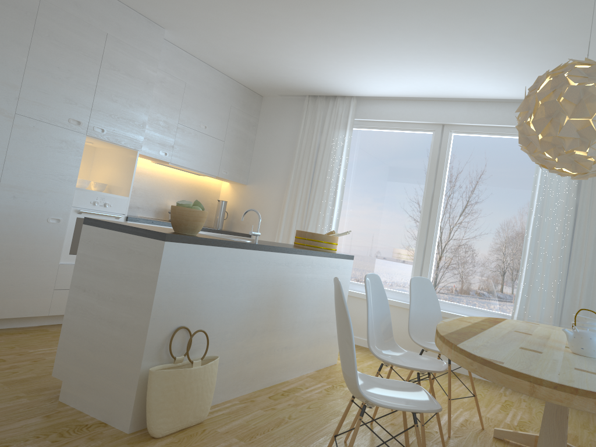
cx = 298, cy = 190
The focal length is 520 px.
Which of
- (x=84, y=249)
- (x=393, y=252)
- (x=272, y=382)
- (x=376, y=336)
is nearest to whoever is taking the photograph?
(x=84, y=249)

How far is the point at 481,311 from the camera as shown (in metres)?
5.04

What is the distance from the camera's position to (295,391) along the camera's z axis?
3490mm

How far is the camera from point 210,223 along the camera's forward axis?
657cm

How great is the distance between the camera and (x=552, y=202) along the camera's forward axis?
15.5 feet

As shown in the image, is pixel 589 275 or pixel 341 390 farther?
pixel 589 275

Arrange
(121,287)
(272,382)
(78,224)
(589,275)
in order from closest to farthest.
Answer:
(121,287) → (272,382) → (78,224) → (589,275)

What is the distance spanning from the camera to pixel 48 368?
311 centimetres

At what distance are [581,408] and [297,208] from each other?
4499 millimetres

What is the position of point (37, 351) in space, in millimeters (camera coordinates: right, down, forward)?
(-1718, 1061, 3398)

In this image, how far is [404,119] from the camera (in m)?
5.63

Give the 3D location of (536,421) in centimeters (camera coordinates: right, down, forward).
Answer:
(175, 169, 378)

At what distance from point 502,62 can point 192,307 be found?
10.3ft

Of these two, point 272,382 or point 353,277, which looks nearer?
point 272,382

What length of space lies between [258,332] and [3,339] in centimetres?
178

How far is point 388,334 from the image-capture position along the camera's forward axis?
3.10 m

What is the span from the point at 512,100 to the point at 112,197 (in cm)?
391

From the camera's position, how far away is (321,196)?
5877 millimetres

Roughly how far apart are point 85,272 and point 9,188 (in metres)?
1.38

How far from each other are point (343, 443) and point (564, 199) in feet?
10.5

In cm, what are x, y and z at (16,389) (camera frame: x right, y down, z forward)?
(-148, 104, 271)

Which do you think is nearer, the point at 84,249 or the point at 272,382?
the point at 84,249

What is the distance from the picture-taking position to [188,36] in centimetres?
483
